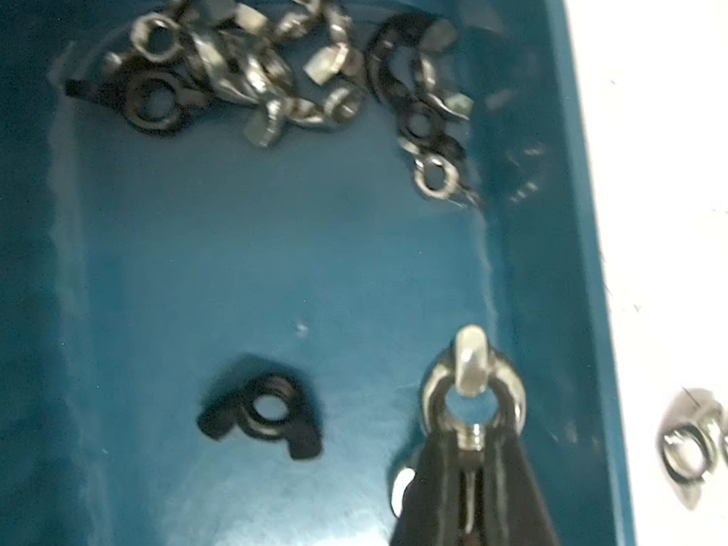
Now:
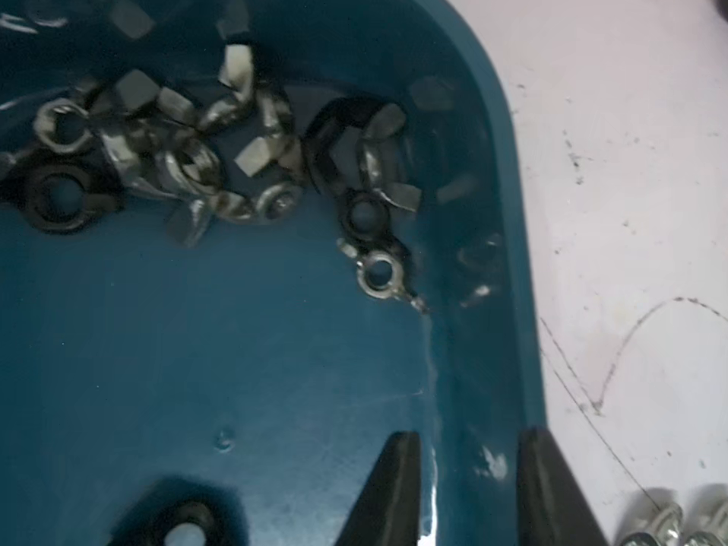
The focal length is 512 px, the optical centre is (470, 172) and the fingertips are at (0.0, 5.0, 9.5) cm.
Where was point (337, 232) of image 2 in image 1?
[396, 139]
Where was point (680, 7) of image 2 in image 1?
out of view
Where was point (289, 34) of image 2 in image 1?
out of view
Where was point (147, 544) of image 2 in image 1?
[239, 406]
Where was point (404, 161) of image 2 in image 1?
[455, 73]
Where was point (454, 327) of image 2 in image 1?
[508, 222]
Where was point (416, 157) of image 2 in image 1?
[466, 68]
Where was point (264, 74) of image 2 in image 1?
out of view
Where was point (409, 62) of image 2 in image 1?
out of view
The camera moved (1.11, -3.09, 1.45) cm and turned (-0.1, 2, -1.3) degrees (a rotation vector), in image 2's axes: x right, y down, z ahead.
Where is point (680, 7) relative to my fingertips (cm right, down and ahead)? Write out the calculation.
Match in image 1: out of view, so can't triangulate
Depth ≈ 21.0 cm
Right of the camera ≈ 8.6 cm
Down from the camera ≈ -6.3 cm
From the fingertips = (right, down, depth) − fingertips = (8.6, -6.3, 21.0) − (0.0, 5.0, 9.5) = (8.6, -11.3, 11.5) cm
Between the fingers? no
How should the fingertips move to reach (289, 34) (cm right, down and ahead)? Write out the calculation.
Match in image 1: out of view, so can't triangulate
Depth ≈ 14.6 cm
Right of the camera ≈ -5.1 cm
Down from the camera ≈ -3.7 cm
From the fingertips = (right, down, depth) − fingertips = (-5.1, -3.7, 14.6) − (0.0, 5.0, 9.5) = (-5.1, -8.7, 5.1) cm
Between the fingers? no
